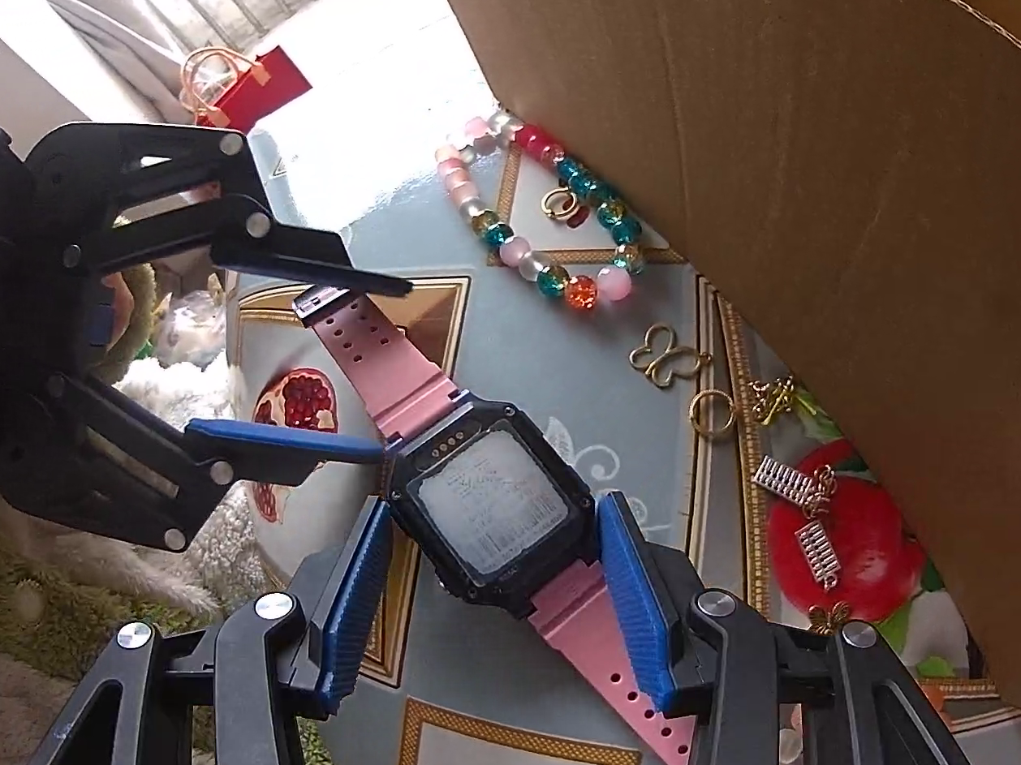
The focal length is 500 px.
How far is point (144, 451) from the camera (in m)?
0.11
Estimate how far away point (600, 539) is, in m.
0.11
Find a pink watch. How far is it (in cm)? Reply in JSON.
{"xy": [488, 501], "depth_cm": 11.5}
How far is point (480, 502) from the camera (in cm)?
11.5
